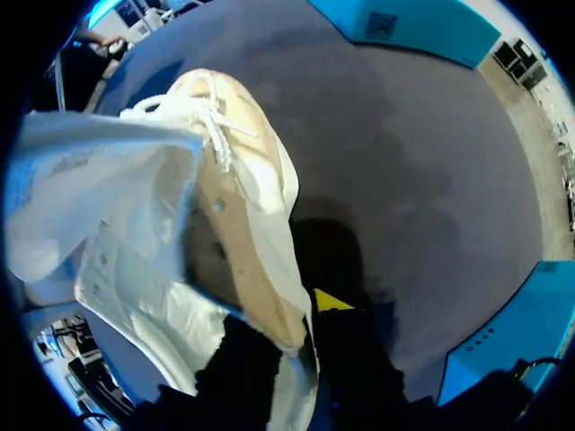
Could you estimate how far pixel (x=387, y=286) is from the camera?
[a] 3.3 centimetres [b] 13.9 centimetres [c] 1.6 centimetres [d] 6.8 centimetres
[b] 13.9 centimetres
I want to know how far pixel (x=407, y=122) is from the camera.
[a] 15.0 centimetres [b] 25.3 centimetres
[a] 15.0 centimetres
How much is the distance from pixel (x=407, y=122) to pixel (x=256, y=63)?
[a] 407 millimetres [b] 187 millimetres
[b] 187 millimetres
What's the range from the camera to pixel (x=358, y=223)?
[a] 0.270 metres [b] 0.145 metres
[b] 0.145 metres
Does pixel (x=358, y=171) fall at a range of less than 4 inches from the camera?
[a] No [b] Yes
[a] No
